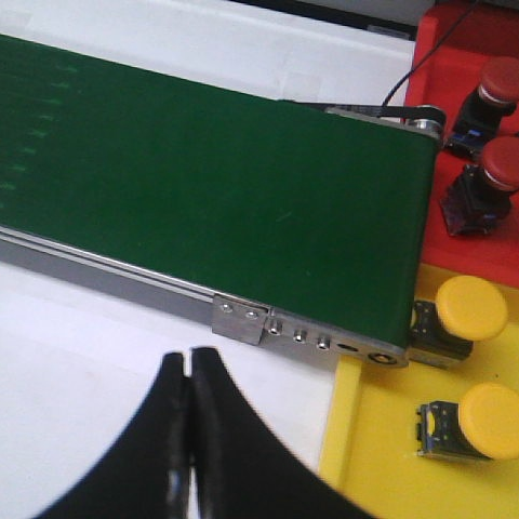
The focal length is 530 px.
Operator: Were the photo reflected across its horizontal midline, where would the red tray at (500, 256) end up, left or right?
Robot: Right.
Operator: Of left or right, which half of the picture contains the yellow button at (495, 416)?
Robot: Right.
